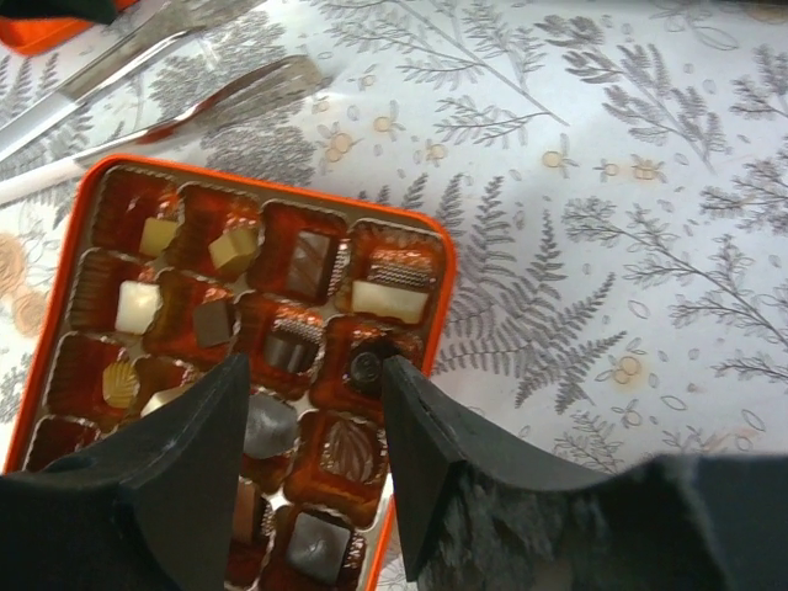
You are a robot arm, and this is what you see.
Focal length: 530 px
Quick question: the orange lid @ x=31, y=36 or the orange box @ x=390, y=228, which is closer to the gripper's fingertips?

the orange box

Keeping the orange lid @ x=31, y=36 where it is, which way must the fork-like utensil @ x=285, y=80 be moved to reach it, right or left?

left

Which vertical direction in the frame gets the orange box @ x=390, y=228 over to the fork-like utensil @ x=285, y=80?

up

